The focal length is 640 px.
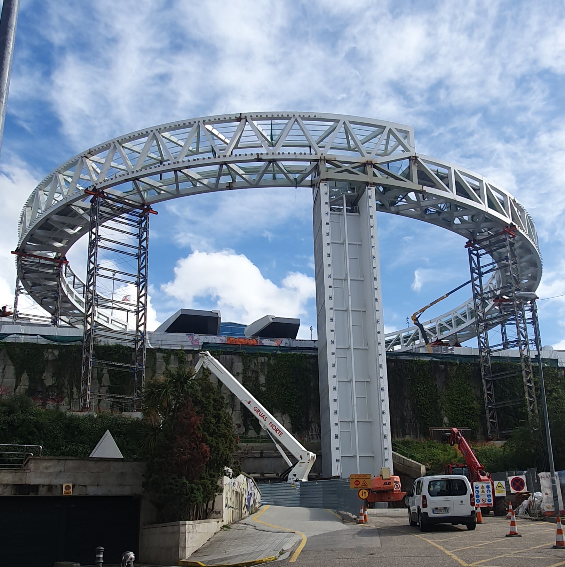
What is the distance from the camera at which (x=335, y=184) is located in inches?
1944

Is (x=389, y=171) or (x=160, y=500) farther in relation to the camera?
(x=389, y=171)

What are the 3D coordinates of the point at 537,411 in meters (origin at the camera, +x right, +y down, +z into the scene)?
(17.27, 8.70, 43.62)

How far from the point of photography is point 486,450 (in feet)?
144

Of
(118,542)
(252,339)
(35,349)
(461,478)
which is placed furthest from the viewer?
(252,339)

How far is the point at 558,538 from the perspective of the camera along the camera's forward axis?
15.9m

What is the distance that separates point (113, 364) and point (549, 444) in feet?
98.7

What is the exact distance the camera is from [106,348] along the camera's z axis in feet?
156

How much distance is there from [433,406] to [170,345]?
22181mm

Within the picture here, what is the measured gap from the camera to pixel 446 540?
17859 millimetres

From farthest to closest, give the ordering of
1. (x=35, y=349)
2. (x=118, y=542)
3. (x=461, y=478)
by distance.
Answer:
1. (x=35, y=349)
2. (x=118, y=542)
3. (x=461, y=478)

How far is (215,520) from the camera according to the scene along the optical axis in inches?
886

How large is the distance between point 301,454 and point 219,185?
23.4 metres

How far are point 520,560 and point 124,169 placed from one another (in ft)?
142

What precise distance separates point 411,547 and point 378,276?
1158 inches

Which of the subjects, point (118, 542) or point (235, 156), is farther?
point (235, 156)

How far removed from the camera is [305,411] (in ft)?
158

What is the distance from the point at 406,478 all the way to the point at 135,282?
2402 centimetres

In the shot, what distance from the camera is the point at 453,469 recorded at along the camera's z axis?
95.4 feet

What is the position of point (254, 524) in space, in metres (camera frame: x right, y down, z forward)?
(-1.06, 9.11, 24.36)

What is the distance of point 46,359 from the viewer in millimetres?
45656

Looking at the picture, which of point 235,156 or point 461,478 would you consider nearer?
point 461,478

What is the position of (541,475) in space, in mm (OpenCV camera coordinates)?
(10131, 7488, 25141)
